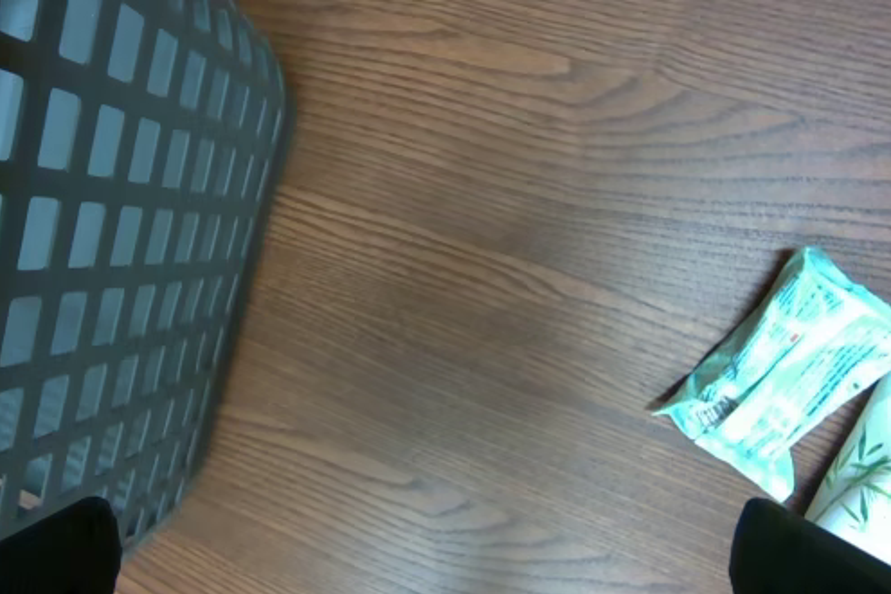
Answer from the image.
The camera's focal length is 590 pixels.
The off-center distance of the grey plastic lattice basket @ x=81, y=152 from the gripper centerline is 11.7 cm left.
Looking down the gripper's axis, the fingertips are behind the teal packet @ x=821, y=339 by 20.1 cm.
Along where the gripper points, the separation between its tips and the grey plastic lattice basket @ x=81, y=152 is 14.0 cm.
To center on the teal packet @ x=821, y=339, the arm must translate right.
